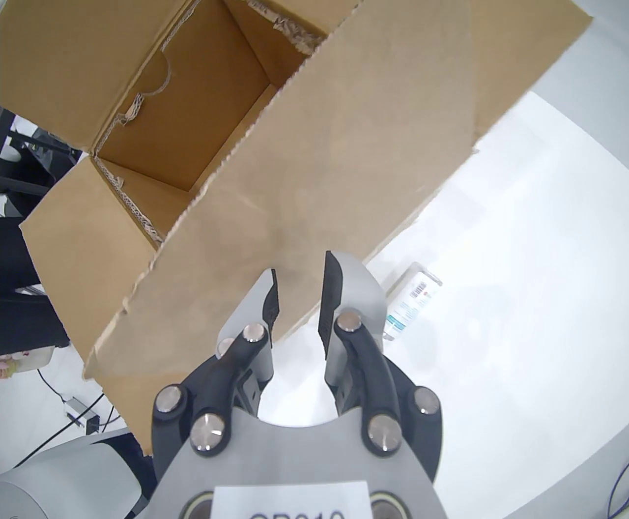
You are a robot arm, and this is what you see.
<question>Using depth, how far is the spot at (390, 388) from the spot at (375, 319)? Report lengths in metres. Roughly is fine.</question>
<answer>about 0.03 m</answer>
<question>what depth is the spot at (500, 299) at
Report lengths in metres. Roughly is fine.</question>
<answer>about 0.29 m</answer>
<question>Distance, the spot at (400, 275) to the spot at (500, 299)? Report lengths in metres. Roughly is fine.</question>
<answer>about 0.12 m</answer>
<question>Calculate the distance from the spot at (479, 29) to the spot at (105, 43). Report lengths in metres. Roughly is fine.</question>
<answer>about 0.33 m</answer>
